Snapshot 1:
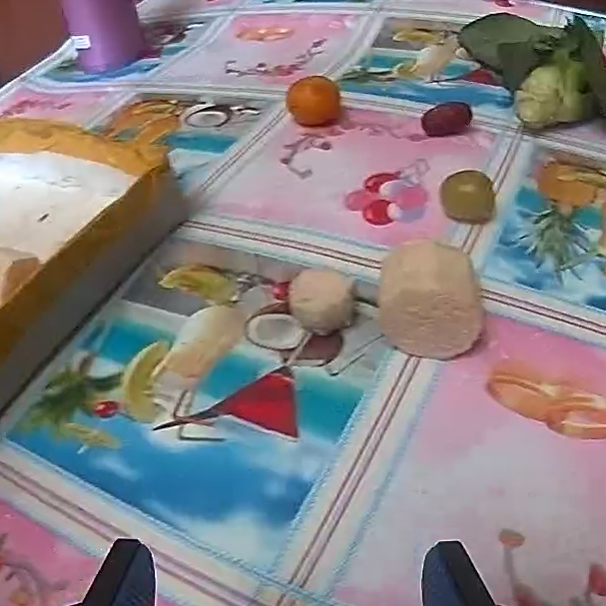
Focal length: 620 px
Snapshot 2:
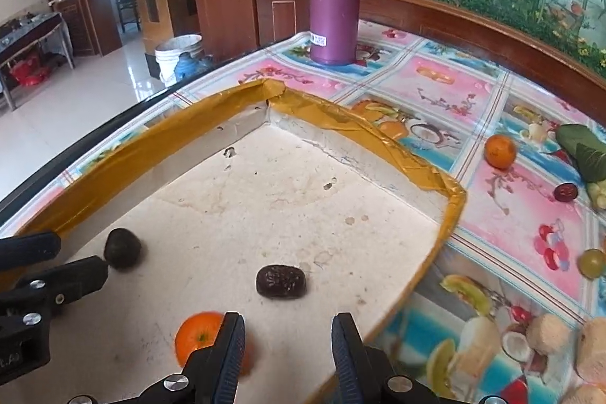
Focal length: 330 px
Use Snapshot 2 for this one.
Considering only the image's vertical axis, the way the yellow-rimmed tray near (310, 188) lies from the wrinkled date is up.
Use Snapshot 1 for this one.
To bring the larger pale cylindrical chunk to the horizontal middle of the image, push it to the left.
